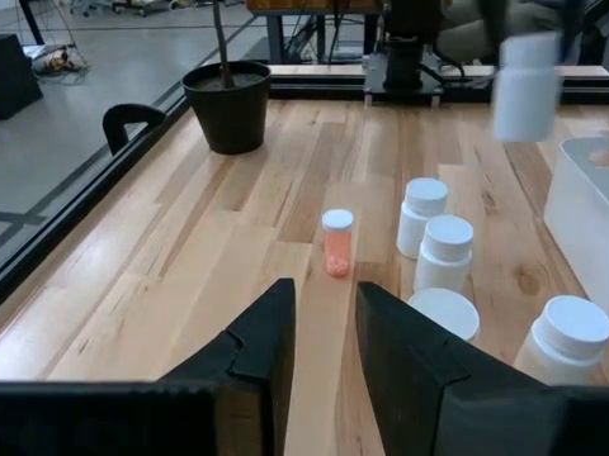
depth from camera for the point at (27,32)
Use cm. Reply in plain English.
Answer: 393.8cm or so.
depth from camera for the point at (570,245)
Use cm. Reply in plain English.
Answer: 37.5cm or so.
depth from camera for the point at (529,158)
Use cm. Reply in plain English.
Answer: 52.9cm or so.
depth from camera for the point at (15,148)
Use cm. Reply in plain English.
Answer: 253.0cm or so.
depth from camera for the point at (574,318)
Use cm. Reply in plain English.
Answer: 24.8cm or so.
depth from camera for the point at (572,122)
Use cm. Reply in plain English.
Answer: 60.7cm or so.
Estimate depth: the point at (32,295). Use cm. Reply in plain English.
Answer: About 37.9cm from the camera.
How far would I have to move to get from the point at (27,32) to the point at (574,318) in a straight line? Use cm. Reply in plain English.
Answer: Estimated: 508.7cm.
